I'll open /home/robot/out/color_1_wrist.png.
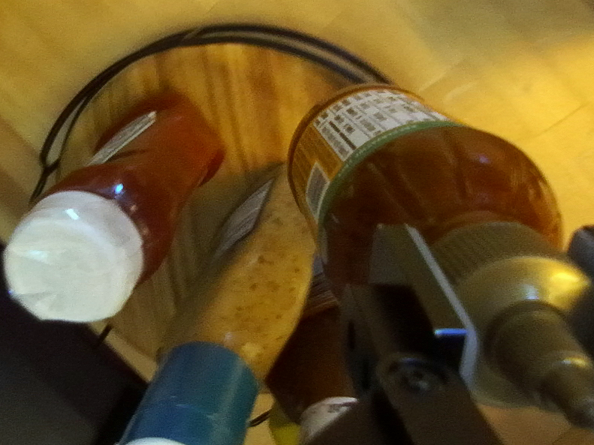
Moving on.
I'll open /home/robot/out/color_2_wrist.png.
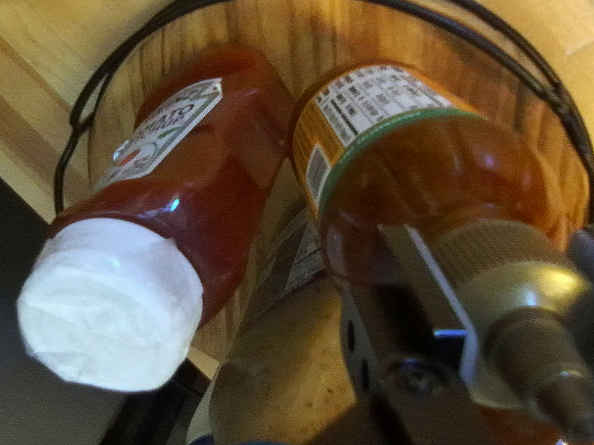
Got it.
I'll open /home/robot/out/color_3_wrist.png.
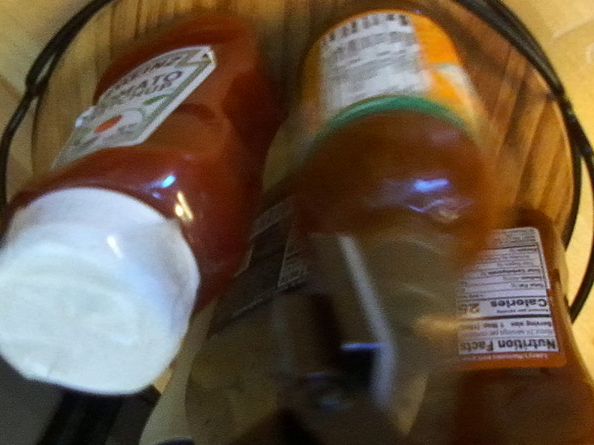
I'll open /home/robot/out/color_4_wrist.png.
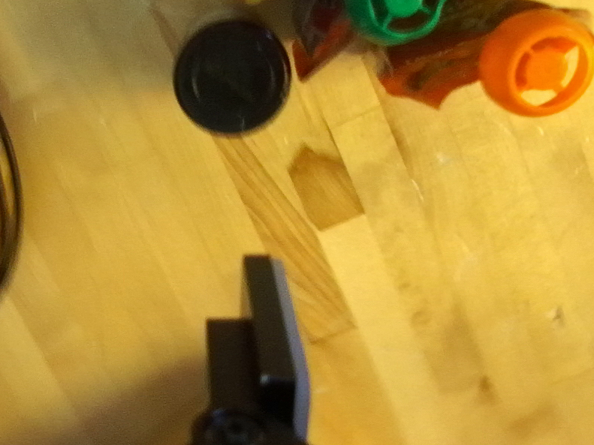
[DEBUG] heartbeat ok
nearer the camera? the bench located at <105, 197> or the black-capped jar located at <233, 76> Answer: the black-capped jar
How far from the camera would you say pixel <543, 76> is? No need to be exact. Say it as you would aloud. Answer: twenty-five centimetres
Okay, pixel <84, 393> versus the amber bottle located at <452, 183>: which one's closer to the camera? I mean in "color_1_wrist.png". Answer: the amber bottle located at <452, 183>
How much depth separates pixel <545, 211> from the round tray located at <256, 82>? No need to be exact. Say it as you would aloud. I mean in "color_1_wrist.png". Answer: twenty-three centimetres
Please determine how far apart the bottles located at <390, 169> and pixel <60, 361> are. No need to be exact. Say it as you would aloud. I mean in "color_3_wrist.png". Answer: nine centimetres
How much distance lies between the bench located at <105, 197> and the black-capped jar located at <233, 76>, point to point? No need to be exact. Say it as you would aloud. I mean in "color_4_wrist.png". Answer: fifteen centimetres
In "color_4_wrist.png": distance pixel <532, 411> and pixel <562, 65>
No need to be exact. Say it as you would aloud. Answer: twenty-eight centimetres
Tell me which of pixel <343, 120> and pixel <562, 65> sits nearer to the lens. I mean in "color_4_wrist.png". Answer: pixel <562, 65>
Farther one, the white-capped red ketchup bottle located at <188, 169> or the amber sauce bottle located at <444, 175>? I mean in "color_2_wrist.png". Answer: the white-capped red ketchup bottle
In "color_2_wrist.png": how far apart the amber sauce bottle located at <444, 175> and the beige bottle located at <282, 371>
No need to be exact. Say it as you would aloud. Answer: nine centimetres
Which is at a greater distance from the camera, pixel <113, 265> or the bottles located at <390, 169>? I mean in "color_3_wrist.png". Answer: the bottles located at <390, 169>
